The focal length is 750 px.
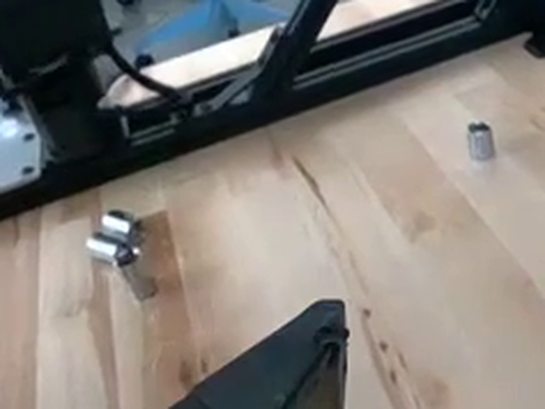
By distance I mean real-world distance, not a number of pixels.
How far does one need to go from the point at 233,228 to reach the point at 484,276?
173 mm

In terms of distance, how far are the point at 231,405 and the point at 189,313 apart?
1.224ft

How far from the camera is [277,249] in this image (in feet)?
1.53

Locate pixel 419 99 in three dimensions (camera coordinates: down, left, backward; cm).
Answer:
(-7.9, -11.2, -55.5)

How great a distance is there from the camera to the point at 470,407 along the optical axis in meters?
0.33

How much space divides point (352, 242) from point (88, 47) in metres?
0.23

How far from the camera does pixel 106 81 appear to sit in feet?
1.92

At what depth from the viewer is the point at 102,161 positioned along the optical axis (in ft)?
1.90

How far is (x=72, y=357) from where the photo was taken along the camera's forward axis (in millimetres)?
443

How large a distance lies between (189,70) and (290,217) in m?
0.27

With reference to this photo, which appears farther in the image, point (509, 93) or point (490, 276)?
point (509, 93)

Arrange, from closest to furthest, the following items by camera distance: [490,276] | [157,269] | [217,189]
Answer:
[490,276] → [157,269] → [217,189]

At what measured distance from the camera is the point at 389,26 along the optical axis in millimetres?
619

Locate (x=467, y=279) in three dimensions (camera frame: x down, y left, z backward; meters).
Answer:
(0.041, -0.106, -0.394)

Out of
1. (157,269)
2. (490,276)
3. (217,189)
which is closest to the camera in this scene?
(490,276)

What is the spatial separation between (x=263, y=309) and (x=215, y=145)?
193 mm

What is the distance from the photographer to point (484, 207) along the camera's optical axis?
17.20 inches

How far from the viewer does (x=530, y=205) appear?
42.6cm

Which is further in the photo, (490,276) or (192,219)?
(192,219)

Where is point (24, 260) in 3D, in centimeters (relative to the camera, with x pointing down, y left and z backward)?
(3.7, 16.1, -53.4)

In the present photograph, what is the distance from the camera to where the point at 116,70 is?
57.4 cm

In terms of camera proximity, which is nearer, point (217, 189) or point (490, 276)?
point (490, 276)

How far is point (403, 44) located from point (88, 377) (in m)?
0.34
